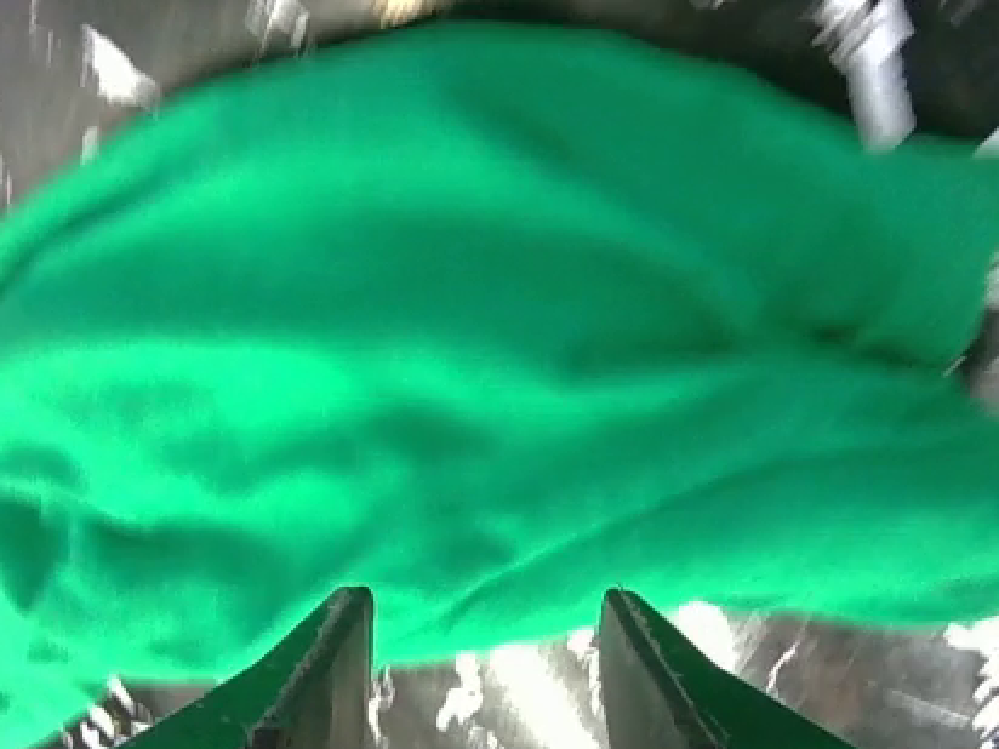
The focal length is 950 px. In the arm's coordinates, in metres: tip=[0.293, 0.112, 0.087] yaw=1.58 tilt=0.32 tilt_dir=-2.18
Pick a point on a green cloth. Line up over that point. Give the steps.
Green cloth: at (488, 323)
Spot straight below the gripper: (517, 518)
Offset right in the picture ≈ -0.009 m
Offset up in the picture ≈ 0.030 m
Picture right, in the arm's axes = (cos(yaw), sin(yaw)) = (cos(1.58), sin(1.58)) = (-0.009, 1.000)
Picture up, in the arm's axes = (-sin(yaw), cos(yaw)) = (-1.000, -0.009)
Move = offset right · picture right + offset up · picture up = -0.009 · (-0.009, 1.000) + 0.030 · (-1.000, -0.009) = (-0.030, -0.009) m
New position = tip + move = (0.293, 0.112) + (-0.030, -0.009) = (0.263, 0.103) m
Length of the move = √((-0.030)² + (-0.009)²) = 0.031 m
Lined up before moving (within 0.02 m)? 0.031 ≥ 0.02, so no
